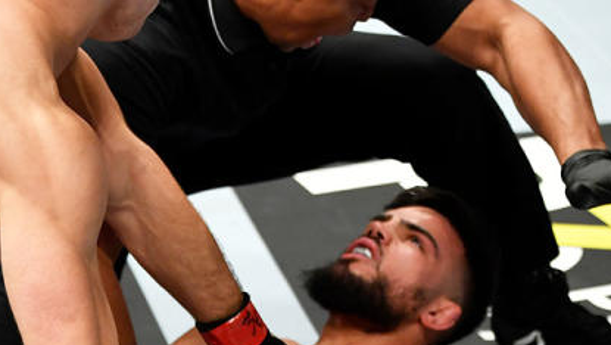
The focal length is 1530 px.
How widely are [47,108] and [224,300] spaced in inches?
27.4

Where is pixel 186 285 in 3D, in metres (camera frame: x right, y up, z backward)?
(-0.19, -0.18, -2.48)

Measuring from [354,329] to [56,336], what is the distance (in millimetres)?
1315

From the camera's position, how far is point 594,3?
487 centimetres

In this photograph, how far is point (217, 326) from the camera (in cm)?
252

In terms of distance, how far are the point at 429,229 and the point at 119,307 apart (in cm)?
78

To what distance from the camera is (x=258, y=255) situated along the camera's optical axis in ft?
11.9

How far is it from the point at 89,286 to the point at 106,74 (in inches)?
40.0

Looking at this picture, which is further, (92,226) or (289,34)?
(289,34)

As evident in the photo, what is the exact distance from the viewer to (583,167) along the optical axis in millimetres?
2832

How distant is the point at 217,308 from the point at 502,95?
2.06 meters

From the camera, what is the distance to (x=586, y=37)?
4.66 meters

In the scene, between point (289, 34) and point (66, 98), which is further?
point (289, 34)

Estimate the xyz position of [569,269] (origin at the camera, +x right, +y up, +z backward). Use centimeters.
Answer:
(61, -23, -361)

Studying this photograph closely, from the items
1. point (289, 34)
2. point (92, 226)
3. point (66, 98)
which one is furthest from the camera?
point (289, 34)

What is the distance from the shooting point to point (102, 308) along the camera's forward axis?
6.33 feet

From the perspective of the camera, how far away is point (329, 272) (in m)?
3.12

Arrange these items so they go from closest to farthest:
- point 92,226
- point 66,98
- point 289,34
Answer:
point 92,226 → point 66,98 → point 289,34

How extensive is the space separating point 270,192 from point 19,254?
80.5 inches

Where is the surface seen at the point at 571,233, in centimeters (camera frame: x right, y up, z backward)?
(64, -15, -374)

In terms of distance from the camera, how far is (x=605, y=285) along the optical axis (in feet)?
11.6

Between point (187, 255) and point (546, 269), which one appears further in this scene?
point (546, 269)

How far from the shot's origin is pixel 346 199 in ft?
12.5
